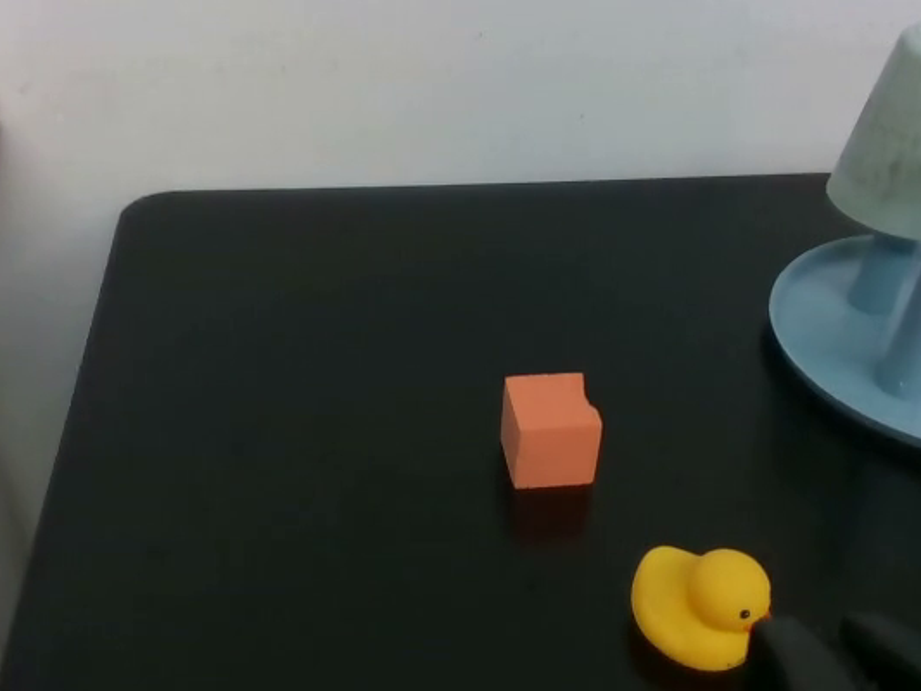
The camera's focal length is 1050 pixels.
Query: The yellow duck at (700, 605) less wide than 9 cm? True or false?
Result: True.
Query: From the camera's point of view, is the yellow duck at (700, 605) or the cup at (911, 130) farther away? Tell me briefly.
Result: The cup, I'd say.
